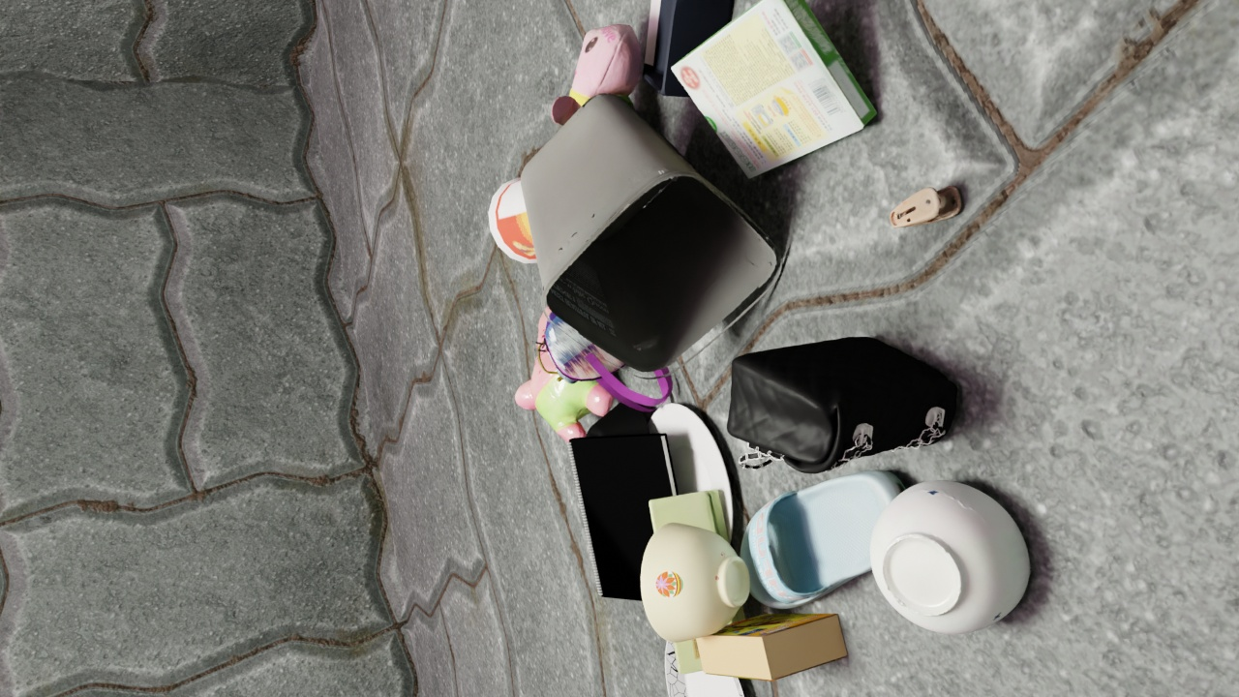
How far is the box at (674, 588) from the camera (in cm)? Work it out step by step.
Edges: (670, 496), (699, 671)
Actual size ~ 19.6 cm
Apparent size = sqrt((699 - 670)**2 + (671 - 496)**2) = 177 px
Focal length ~ 890 px
Distance from the camera = focal length * actual size / apparent size = 890 * 19.6 / 177 = 98.6 cm
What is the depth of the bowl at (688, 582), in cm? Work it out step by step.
Edges: (675, 523), (675, 643)
Actual size ~ 11.9 cm
Apparent size = 643 - 523 = 120 px
Distance from the camera = focal length * actual size / apparent size = 890 * 11.9 / 120 = 88.3 cm
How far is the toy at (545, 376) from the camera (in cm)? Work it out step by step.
Edges: (539, 318), (608, 411)
Actual size ~ 16.5 cm
Apparent size = sqrt((608 - 539)**2 + (411 - 318)**2) = 116 px
Distance from the camera = focal length * actual size / apparent size = 890 * 16.5 / 116 = 126.6 cm
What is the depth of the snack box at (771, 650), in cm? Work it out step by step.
Edges: (701, 664), (842, 628)
Actual size ~ 14.3 cm
Apparent size = sqrt((842 - 701)**2 + (664 - 628)**2) = 146 px
Distance from the camera = focal length * actual size / apparent size = 890 * 14.3 / 146 = 87.2 cm
